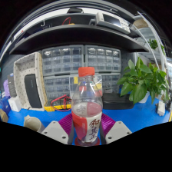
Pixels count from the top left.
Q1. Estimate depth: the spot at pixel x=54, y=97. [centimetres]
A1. That's 41.7 cm.

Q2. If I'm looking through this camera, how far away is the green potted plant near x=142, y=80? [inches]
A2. Around 10.0 in.

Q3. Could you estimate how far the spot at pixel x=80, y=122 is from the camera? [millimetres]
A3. Around 96 mm.

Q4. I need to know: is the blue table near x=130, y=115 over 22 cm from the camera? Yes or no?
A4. Yes.

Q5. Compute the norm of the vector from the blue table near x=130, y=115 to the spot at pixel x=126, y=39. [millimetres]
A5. Best guess: 469 mm.

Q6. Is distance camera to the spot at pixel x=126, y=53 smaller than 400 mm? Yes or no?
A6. No.

